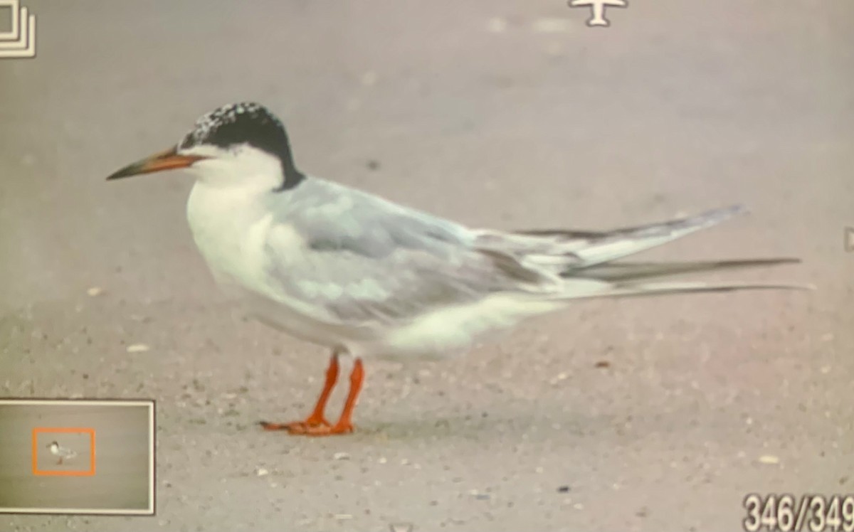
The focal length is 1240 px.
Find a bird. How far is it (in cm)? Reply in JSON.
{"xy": [388, 255], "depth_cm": 62.3}
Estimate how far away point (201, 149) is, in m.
0.633
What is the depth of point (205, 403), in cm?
63.9
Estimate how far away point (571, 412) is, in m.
0.629
